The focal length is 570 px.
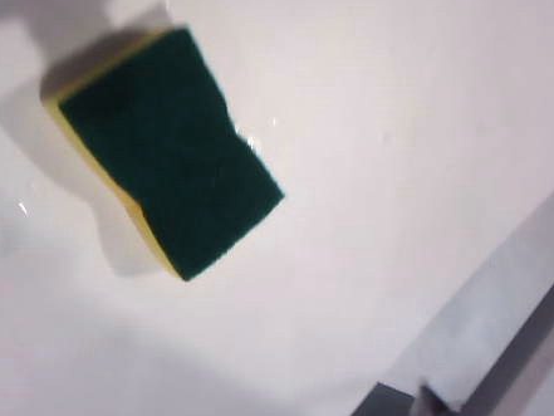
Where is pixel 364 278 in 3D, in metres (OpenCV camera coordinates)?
(0.056, 0.045, 0.373)

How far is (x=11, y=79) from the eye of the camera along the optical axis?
23.5 cm

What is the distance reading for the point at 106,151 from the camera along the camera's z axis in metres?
0.238

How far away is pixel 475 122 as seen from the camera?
0.419 meters

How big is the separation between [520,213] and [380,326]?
162mm

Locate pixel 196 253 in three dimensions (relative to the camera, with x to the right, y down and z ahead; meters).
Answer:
(-0.038, 0.021, 0.266)

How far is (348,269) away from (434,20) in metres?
0.175

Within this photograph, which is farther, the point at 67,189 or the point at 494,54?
the point at 494,54

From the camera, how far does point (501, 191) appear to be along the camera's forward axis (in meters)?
0.444

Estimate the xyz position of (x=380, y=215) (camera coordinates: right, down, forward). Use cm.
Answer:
(6.7, 0.5, 37.4)

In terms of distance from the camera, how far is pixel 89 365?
0.271 metres

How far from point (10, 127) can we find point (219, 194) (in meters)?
0.096

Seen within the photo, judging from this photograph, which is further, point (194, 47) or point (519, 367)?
point (519, 367)

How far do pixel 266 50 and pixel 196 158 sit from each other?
0.275 ft

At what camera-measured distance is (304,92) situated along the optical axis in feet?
1.073

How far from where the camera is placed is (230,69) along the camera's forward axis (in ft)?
0.972

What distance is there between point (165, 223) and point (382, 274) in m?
0.177

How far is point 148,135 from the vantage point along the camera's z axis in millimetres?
249

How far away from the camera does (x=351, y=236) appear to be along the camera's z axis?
0.361 meters

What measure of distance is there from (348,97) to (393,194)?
0.244 ft

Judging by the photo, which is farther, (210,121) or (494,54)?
(494,54)
